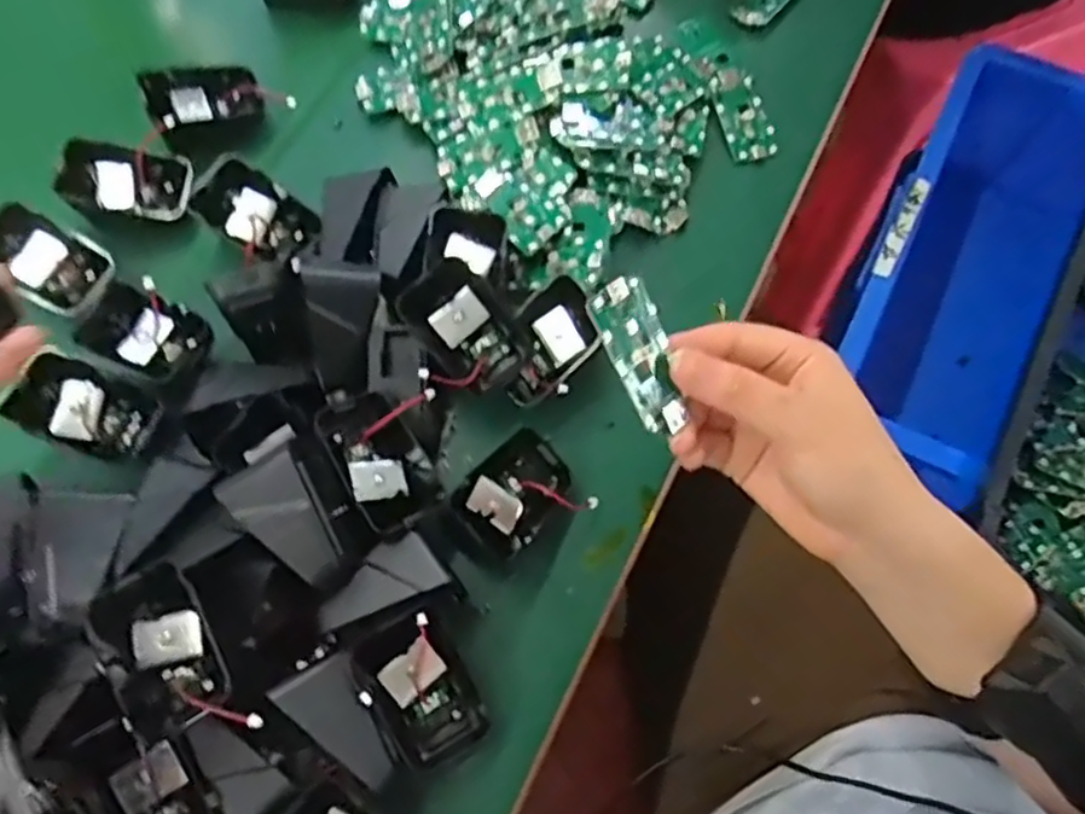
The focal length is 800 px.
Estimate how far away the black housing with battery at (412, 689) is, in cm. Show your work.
Endpoints: (383, 628), (453, 754)
Actual size ~ 6.7 cm
Size in pixels = sqrt((453 - 383)**2 + (754 - 628)**2) = 144 px
Depth = focal length * actual size / size in pixels = 800 * 6.7 / 144 = 37.2 cm
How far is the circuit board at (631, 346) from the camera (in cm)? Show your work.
Endpoints: (610, 281), (675, 434)
Actual size ~ 6.7 cm
Size in pixels = sqrt((675 - 610)**2 + (434 - 281)**2) = 166 px
Depth = focal length * actual size / size in pixels = 800 * 6.7 / 166 = 32.3 cm
